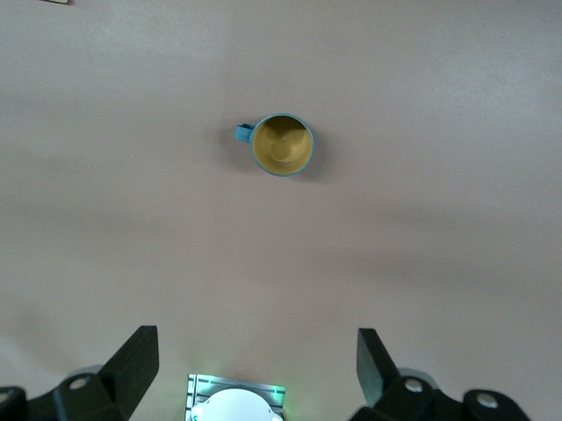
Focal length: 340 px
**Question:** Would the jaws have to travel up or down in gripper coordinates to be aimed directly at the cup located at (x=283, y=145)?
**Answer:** up

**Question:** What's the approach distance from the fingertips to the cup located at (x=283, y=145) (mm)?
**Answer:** 387

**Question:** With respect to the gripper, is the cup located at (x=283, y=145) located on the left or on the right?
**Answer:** right

